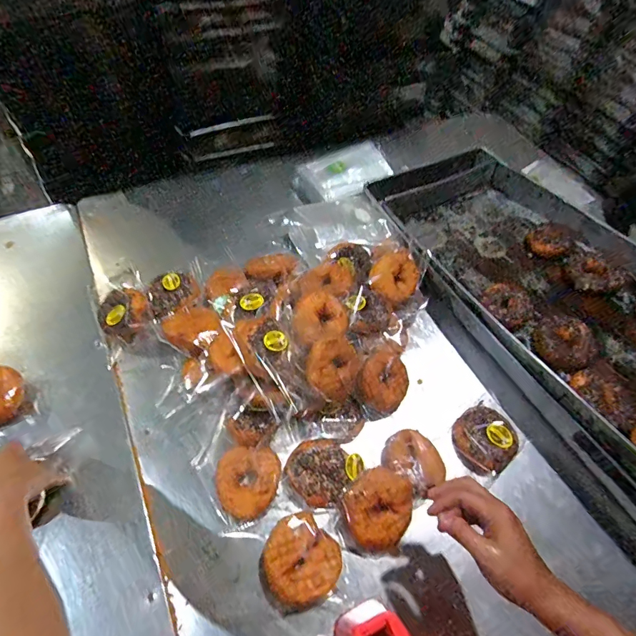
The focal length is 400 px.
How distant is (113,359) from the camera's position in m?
0.71

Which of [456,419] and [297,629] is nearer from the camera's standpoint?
[297,629]

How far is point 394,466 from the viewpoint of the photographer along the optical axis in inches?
23.35

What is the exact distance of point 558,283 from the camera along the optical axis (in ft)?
2.70

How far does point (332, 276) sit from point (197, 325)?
0.25m

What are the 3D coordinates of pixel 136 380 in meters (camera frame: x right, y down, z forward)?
(-0.313, 0.108, 0.690)

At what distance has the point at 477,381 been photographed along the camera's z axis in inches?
28.48

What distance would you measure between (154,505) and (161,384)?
192mm

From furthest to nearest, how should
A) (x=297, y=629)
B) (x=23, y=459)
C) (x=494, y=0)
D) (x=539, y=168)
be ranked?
(x=539, y=168) > (x=494, y=0) > (x=23, y=459) > (x=297, y=629)

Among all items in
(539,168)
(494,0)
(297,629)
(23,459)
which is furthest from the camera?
(539,168)

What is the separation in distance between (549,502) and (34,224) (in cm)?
121.5

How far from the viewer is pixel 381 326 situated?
686 mm

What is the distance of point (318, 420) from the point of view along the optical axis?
60.3 centimetres

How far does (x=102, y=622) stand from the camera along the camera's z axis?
0.51 meters

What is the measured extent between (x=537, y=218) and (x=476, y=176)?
0.588ft

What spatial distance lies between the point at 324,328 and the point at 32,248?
0.82m

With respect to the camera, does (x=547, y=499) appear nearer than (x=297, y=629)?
No

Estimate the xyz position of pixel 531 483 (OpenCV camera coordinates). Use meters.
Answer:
(0.335, 0.260, 0.628)

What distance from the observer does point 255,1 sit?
0.95 m

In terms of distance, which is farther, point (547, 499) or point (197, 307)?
point (197, 307)

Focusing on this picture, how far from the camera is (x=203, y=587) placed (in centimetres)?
54.3

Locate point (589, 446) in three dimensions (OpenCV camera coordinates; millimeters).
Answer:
(419, 199, 616)

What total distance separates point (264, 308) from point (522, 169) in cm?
75.1
